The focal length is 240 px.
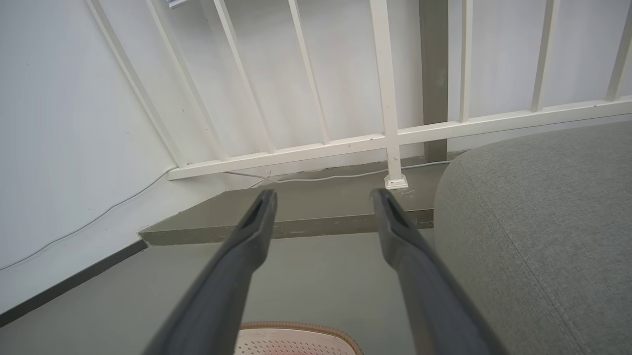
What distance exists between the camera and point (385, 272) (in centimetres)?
61.8

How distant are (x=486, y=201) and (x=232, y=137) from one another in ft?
3.228

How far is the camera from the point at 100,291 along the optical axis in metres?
0.826

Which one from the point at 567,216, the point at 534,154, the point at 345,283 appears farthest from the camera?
the point at 345,283

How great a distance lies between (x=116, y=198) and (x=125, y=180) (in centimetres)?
7.8

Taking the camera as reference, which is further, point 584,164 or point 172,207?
point 172,207

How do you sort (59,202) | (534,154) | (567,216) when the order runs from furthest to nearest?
(59,202) → (534,154) → (567,216)

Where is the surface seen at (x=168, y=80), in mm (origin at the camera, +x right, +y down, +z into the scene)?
(-529, -350, 860)

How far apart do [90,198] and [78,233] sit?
141 millimetres

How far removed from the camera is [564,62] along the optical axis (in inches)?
28.65

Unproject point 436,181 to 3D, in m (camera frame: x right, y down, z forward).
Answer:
(0.392, 0.015, 0.777)

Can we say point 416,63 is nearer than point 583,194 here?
No

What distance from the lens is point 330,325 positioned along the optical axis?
21.12 inches

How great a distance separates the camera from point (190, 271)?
0.803 m

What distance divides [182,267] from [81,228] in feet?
1.346

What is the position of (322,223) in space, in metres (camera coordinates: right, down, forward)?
(0.024, 0.149, 0.768)

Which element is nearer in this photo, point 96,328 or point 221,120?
point 96,328

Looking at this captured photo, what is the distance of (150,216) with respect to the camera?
3.183ft

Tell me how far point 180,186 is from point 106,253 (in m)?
0.378

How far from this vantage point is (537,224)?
0.250m

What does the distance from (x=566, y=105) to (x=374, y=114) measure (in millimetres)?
560

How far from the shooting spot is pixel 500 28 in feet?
2.328

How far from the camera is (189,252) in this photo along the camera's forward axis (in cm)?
89.5
